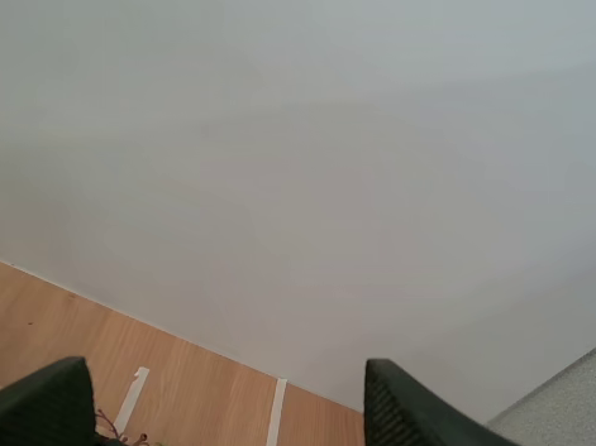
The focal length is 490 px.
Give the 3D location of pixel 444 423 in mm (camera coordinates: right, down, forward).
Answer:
(24, 33, 79)

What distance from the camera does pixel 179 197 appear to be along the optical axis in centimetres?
46.7

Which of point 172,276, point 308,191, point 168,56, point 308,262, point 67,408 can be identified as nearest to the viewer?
point 67,408

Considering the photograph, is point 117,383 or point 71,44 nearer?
point 71,44

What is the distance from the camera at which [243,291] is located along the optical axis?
529mm

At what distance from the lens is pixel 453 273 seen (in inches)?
19.02

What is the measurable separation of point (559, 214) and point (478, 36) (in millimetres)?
178

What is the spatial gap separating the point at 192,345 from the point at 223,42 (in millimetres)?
363

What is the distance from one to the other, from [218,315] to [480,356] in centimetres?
29.9

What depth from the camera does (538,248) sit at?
1.497ft

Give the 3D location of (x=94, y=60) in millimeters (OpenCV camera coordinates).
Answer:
(-165, -132, 397)

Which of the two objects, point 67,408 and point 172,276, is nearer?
point 67,408

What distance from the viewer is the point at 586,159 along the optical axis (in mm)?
401

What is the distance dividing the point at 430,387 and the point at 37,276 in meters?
0.484

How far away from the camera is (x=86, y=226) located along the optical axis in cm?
50.3

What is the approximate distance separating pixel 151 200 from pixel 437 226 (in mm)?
271

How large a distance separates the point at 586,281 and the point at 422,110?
0.801ft

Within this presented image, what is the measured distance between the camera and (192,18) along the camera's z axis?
369mm

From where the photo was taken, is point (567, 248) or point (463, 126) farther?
point (567, 248)

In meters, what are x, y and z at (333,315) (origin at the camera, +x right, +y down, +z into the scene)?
(0.038, 0.101, 0.534)

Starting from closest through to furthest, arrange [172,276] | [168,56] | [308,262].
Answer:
[168,56] < [308,262] < [172,276]

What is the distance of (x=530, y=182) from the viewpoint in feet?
1.372

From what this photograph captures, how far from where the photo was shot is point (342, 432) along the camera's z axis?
23.26 inches
